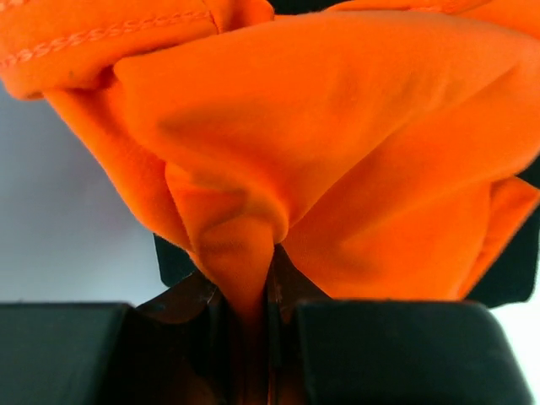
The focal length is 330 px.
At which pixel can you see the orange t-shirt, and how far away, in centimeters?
[337, 152], 12.5 centimeters

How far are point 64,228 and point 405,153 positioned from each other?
0.808 ft

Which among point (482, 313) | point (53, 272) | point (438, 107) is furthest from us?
point (53, 272)

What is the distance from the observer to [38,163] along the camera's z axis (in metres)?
0.232

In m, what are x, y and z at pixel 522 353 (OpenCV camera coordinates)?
(0.193, 0.109, 0.246)

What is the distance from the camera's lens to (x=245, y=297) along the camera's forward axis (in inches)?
3.61

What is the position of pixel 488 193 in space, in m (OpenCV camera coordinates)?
(0.117, -0.007, 0.173)

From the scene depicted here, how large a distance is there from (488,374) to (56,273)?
28.6cm

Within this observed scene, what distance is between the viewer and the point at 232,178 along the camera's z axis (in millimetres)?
103

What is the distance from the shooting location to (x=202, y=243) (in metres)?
0.096

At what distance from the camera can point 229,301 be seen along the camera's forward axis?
0.295 ft

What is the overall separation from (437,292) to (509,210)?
5.9 cm

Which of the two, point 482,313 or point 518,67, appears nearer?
point 482,313

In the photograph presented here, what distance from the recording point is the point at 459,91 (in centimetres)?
13.7

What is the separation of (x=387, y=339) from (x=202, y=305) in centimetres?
5.0

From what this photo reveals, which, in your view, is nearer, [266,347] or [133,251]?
[266,347]

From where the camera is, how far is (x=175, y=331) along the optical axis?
0.045m

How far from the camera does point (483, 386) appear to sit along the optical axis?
1.16 inches
